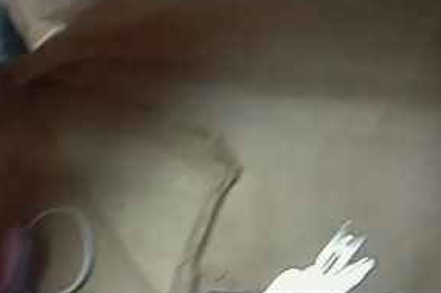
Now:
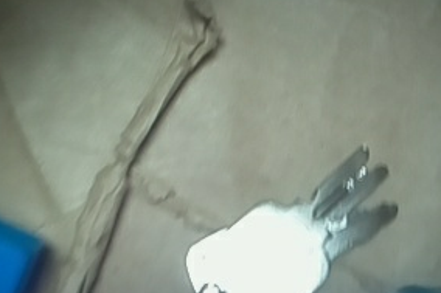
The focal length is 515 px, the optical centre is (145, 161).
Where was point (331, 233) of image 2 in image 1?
[335, 281]
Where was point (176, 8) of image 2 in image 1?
[207, 155]
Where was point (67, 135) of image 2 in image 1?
[153, 246]
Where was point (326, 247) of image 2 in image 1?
[335, 290]
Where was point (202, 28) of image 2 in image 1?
[226, 165]
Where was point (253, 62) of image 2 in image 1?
[264, 179]
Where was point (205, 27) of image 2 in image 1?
[228, 164]
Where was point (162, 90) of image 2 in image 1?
[208, 208]
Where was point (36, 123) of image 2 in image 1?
[132, 241]
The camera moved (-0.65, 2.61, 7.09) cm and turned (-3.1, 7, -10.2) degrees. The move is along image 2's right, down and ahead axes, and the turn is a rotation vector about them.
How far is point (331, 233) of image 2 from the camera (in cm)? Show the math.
Same point in image 1: (335, 281)
Lens distortion: small
Corrected for the turn = (335, 281) rotated by (3.1, -7, 10.2) degrees = (244, 273)
Shift in x = 244 - 331 = -87 px
Pixels from centre = 244 - 145 = 99 px
Depth = (focal length * move right - pixels from centre * move ahead) / shift = (515 * (-0.65) - 99 * 7.09) / (-87) = (-334.75 - 701.91) / (-87) = -1036.66 / (-87) = 11.9 cm
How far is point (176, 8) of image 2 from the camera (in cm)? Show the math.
Same point in image 1: (207, 155)
Lens distortion: small
Corrected for the turn = (207, 155) rotated by (3.1, -7, 10.2) degrees = (147, 133)
Shift in y = 133 - 8 = 125 px
Pixels from centre = 133 - 161 = -28 px
Depth = (focal length * move down - pixels from centre * move ahead) / shift = (515 * 2.61 - (-28) * 7.09) / 125 = (1344.15 - (-198.52)) / 125 = 1542.67 / 125 = 12.3 cm
